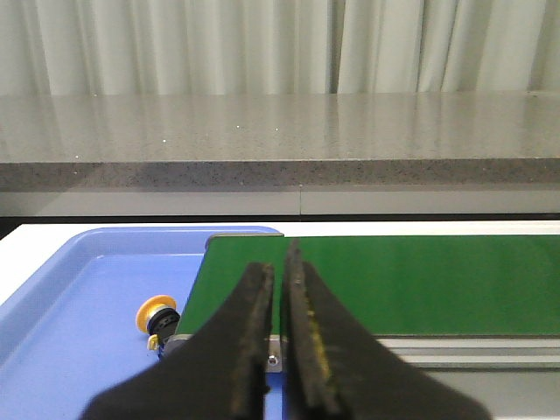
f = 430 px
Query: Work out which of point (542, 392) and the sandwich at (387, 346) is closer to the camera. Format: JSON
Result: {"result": null}
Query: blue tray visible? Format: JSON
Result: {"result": true}
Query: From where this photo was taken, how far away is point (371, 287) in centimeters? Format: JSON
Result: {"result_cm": 35.6}
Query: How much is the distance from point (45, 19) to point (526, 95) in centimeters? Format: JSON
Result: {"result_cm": 118.1}
